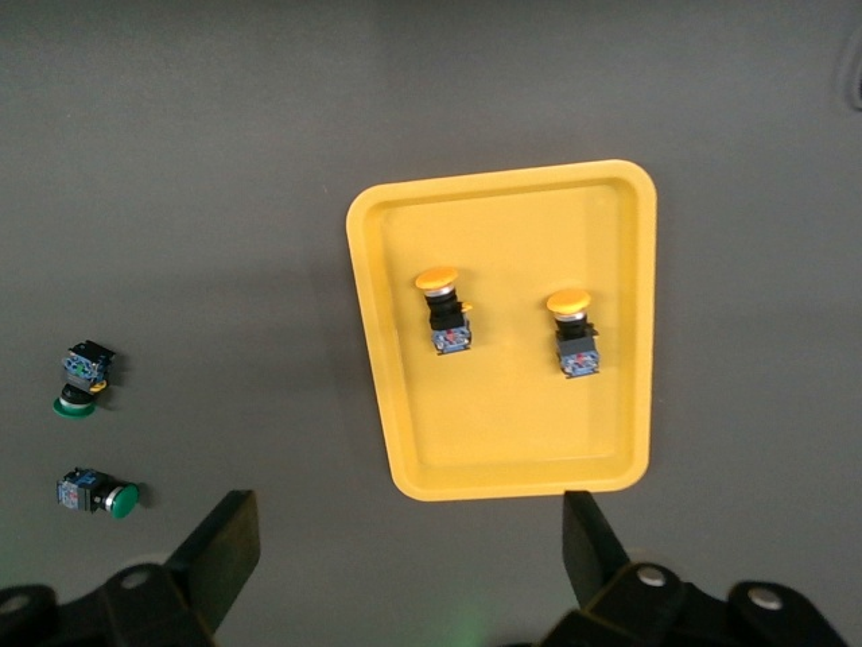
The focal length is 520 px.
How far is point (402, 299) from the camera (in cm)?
51.0
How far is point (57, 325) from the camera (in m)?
0.55
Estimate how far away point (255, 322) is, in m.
0.53
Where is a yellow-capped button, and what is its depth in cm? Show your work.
Location: (567, 302)
Edges: (547, 301), (589, 301)
Span in the image = 589 - 547 = 42 px
Actual span: about 3.8 cm
Depth = focal length * actual span / span in the image = 520 * 3.8 / 42 = 47.0 cm
